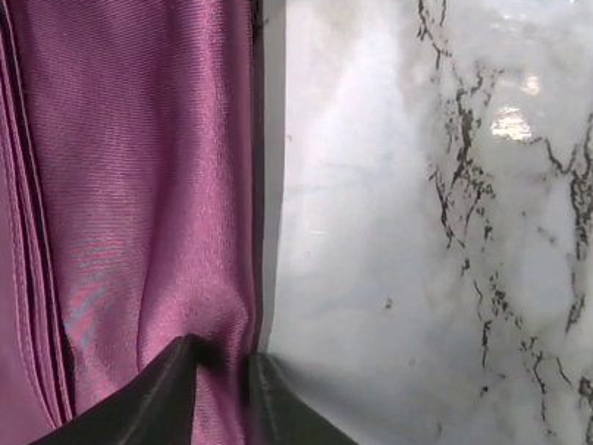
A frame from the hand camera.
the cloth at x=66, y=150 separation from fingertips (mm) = 75
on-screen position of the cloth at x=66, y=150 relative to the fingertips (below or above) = above
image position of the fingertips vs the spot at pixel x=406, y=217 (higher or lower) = lower
